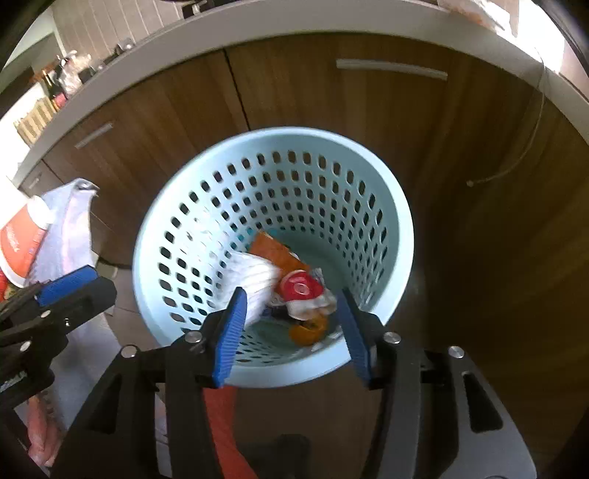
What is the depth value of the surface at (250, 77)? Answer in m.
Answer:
About 0.226 m.
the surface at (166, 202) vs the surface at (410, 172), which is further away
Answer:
The surface at (410, 172).
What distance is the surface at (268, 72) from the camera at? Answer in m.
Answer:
About 0.219 m.
